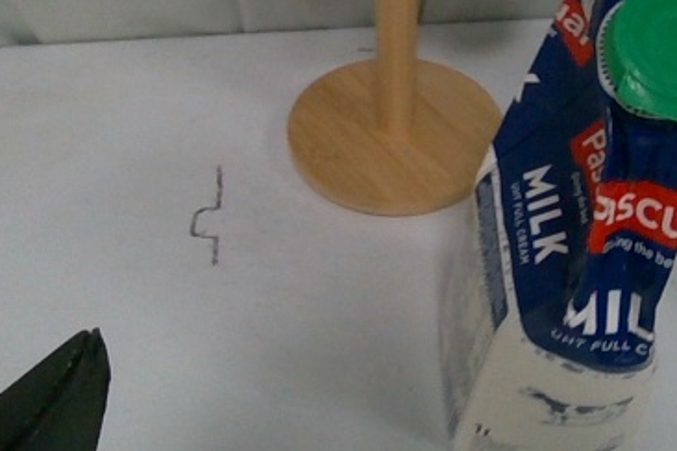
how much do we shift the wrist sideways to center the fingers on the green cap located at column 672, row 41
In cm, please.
Should be 6.7 cm right.
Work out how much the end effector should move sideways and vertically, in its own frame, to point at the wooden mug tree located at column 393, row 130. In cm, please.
It's 2.7 cm right and 11.3 cm down.
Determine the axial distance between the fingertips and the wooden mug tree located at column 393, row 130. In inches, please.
11.7 in or so.
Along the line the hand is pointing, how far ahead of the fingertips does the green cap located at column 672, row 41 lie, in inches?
That'd be 3.1 in.
